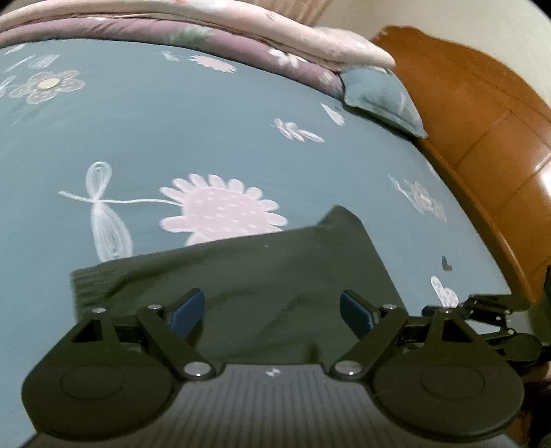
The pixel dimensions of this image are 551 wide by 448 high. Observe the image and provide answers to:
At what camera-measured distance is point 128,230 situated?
21.0 centimetres

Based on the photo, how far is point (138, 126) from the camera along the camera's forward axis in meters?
0.308

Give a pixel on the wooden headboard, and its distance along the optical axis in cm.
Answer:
[482, 138], 68.2 cm

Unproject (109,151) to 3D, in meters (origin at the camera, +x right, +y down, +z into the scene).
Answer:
(-0.199, -0.100, 0.257)

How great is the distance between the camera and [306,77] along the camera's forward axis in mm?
803

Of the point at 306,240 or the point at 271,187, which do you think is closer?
the point at 306,240

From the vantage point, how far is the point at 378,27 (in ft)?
4.484

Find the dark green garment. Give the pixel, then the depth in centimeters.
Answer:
(241,276), 19.6 centimeters

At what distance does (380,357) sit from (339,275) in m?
0.179

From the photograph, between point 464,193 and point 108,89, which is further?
point 464,193

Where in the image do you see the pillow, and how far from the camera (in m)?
(382, 100), 0.802 m

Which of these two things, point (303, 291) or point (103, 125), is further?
point (103, 125)

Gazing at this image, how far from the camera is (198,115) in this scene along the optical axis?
38.8 cm

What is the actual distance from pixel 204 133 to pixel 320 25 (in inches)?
93.00

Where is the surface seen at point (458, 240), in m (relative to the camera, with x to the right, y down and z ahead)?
(0.480, 0.019, 0.538)

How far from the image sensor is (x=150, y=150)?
0.288 metres

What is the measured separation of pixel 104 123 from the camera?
0.284 metres

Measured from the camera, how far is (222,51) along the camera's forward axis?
2.246ft

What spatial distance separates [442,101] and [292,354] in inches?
47.14

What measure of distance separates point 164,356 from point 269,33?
3.117 feet
